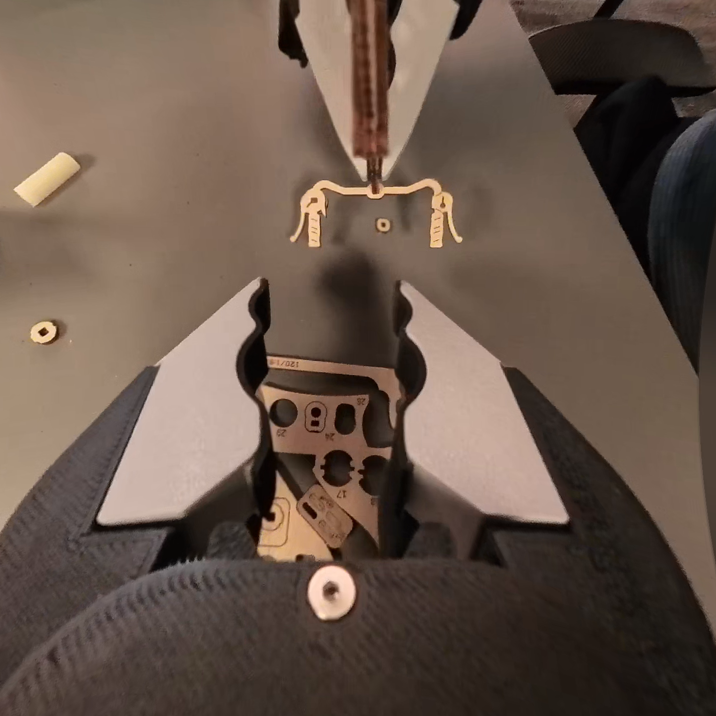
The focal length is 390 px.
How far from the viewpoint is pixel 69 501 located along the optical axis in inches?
2.52

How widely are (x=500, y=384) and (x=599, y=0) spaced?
2.225m

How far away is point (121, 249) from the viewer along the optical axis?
0.168 meters

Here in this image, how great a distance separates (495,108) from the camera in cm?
24.1

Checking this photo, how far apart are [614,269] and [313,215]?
0.566 ft

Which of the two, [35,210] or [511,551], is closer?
[511,551]

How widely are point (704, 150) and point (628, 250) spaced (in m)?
0.132

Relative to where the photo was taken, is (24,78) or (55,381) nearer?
(55,381)

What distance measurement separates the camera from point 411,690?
4.6cm

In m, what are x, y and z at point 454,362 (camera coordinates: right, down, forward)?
(0.023, 0.000, 0.097)

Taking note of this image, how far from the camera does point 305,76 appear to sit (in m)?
0.216

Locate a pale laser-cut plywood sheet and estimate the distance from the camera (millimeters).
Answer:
[326, 419], 167 millimeters

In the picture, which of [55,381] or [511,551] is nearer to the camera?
[511,551]

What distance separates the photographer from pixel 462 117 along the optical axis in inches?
9.17

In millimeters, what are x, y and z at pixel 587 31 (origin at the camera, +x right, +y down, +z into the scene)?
(244, -352, 405)

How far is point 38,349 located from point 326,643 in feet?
0.540

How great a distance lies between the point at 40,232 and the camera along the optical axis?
161 millimetres

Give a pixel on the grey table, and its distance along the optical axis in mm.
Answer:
[152,8], 204 mm

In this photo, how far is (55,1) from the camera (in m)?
0.192
